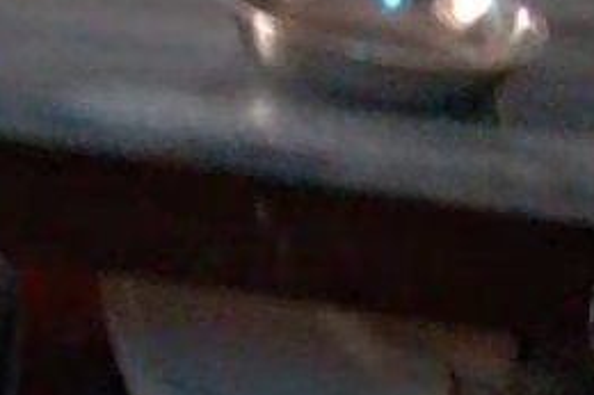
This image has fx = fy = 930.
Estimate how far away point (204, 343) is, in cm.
83.6
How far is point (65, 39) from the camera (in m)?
0.390
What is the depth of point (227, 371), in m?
0.816
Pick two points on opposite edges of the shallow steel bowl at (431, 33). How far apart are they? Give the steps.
True size ≈ 12.3 cm
Edges: (233, 13), (544, 45)
Size in the image = √((544 − 233)² + (45 − 13)²) = 313 px
